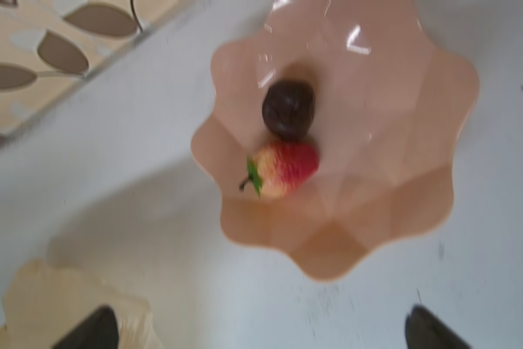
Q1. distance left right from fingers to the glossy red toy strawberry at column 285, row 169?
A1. right by 2.6 centimetres

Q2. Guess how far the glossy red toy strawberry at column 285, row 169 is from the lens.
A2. approximately 28.0 centimetres

